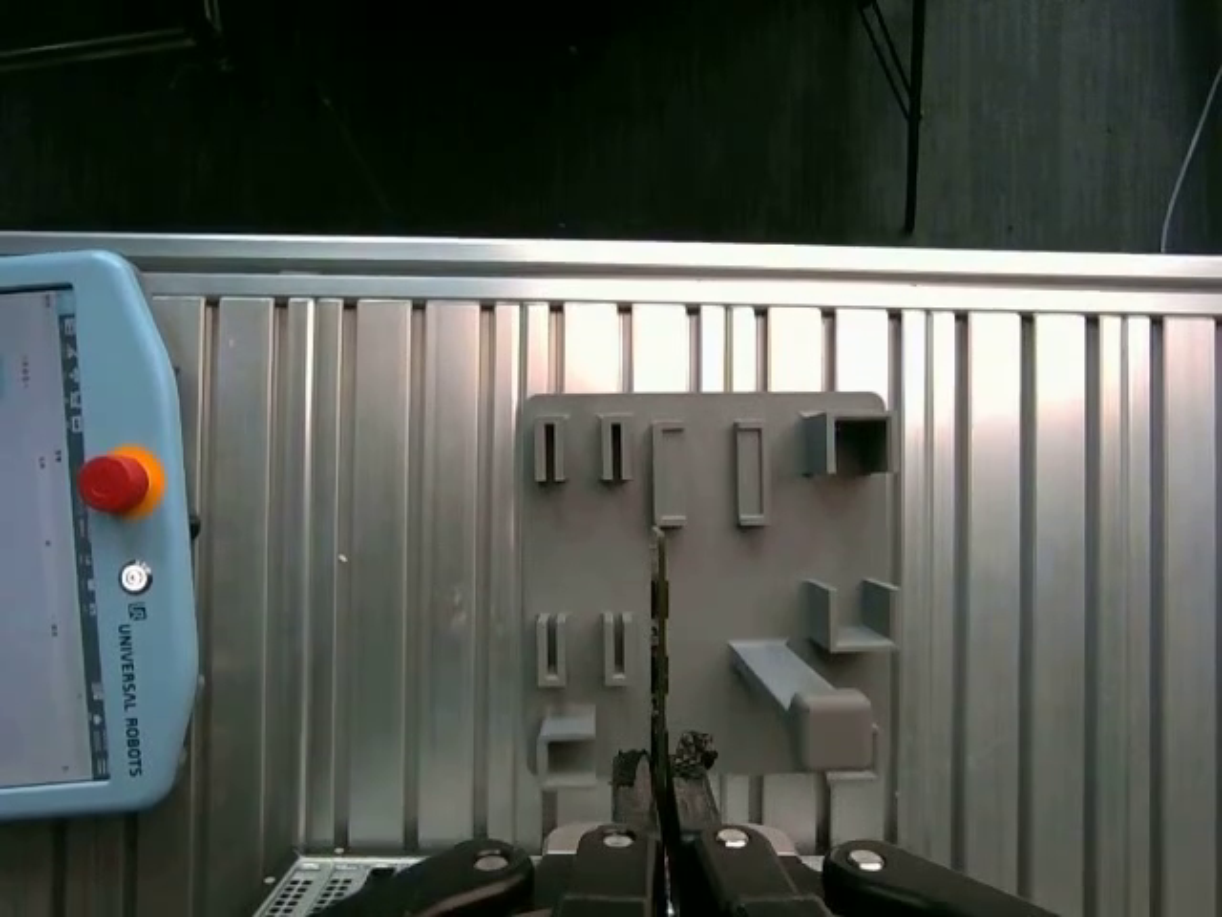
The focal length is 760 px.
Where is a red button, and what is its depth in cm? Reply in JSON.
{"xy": [113, 484], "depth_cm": 37.0}
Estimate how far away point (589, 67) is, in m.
1.271
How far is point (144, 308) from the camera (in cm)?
39.4
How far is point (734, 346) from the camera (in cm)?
44.0
